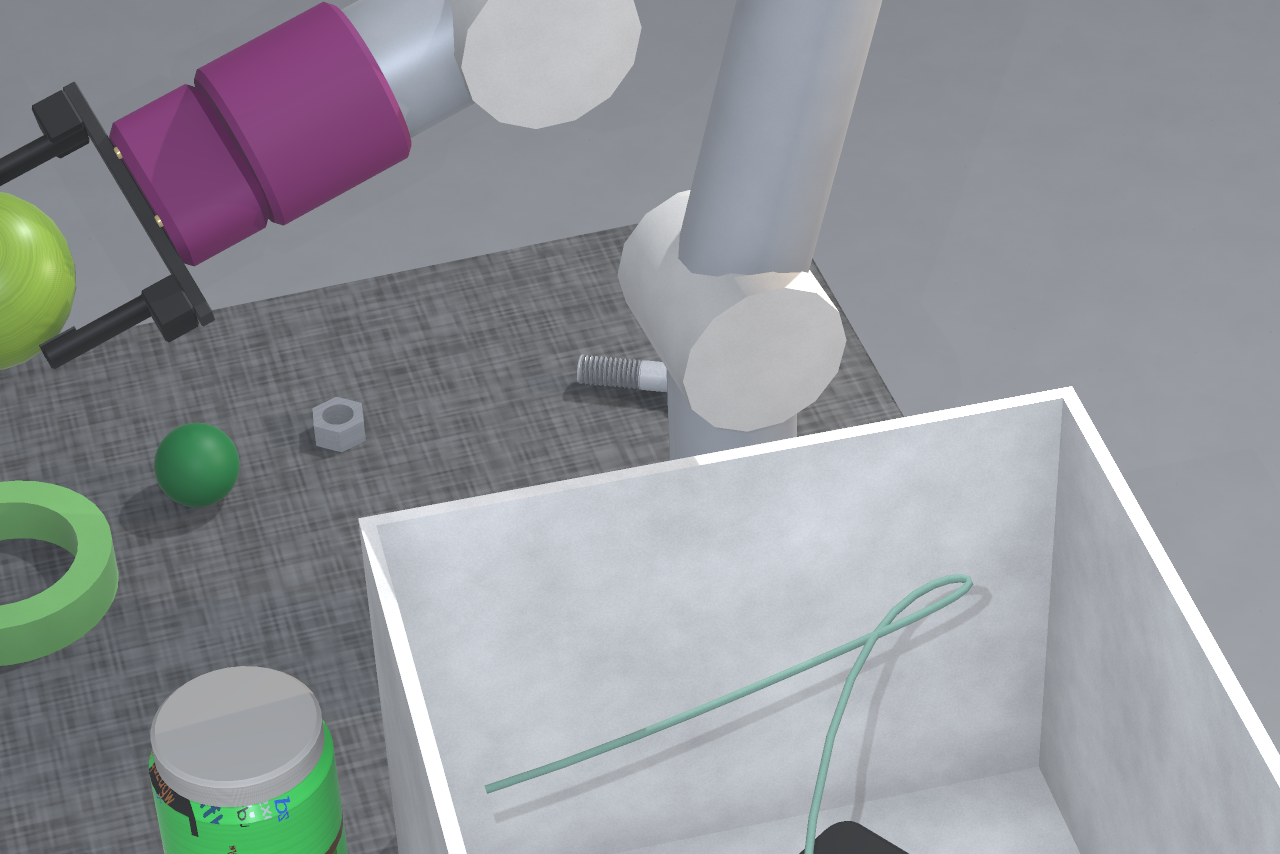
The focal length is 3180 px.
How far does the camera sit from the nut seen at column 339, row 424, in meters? 1.64
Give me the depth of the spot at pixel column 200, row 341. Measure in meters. 1.72
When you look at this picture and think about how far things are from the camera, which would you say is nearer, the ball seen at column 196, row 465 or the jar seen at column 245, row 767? jar
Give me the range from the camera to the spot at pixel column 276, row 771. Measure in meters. 1.28
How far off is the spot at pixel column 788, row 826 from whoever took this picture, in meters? 1.43
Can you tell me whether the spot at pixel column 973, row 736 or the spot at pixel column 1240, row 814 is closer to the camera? spot at pixel column 1240, row 814
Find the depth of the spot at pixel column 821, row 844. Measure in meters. 1.25
